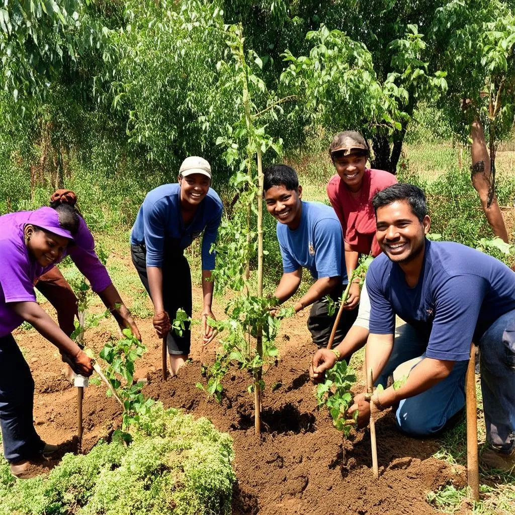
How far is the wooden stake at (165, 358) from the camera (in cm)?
364.5
